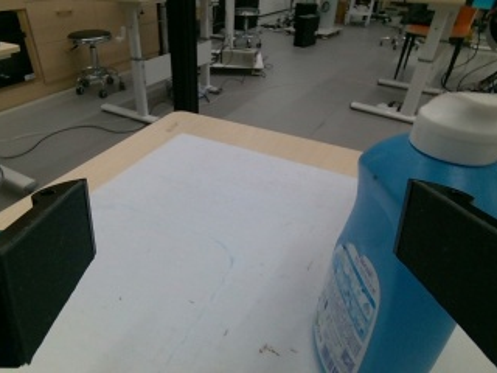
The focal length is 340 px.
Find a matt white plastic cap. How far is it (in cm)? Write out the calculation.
Pixel: (463, 126)
Edge pixels: (459, 163), (465, 92)
Size in the image = √((465 − 459)² + (163 − 92)²) = 71 px
Real size ≈ 2.9 cm
Depth = focal length × real size / size in the image = 340 × 2.9 / 71 = 13.9 cm
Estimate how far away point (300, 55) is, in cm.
374.6
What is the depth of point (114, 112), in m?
2.29
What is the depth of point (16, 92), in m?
2.32
